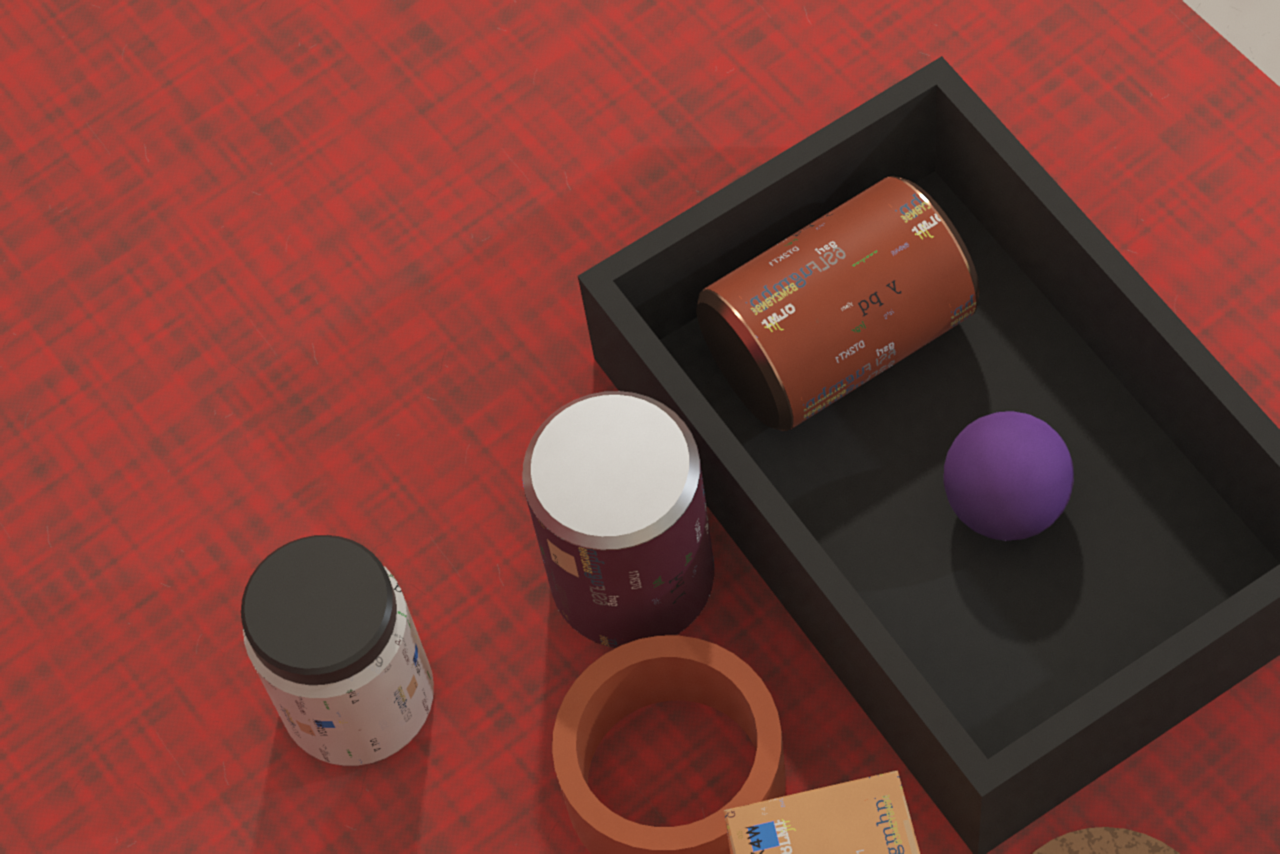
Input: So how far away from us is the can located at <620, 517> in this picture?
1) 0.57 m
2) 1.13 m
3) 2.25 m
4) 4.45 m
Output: 2
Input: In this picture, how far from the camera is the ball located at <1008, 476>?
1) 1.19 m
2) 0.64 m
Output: 1
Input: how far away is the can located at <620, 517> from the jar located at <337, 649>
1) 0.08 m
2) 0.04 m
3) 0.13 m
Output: 3
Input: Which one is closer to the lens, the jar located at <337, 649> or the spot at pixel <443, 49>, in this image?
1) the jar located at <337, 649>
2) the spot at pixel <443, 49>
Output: 1
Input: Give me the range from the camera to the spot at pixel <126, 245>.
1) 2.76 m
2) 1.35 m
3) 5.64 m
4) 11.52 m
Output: 2
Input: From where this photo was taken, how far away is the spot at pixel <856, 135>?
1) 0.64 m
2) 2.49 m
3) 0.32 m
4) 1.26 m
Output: 4
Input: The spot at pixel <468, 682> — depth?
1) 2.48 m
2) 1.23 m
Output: 2
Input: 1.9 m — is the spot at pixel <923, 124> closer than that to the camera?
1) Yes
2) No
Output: 1
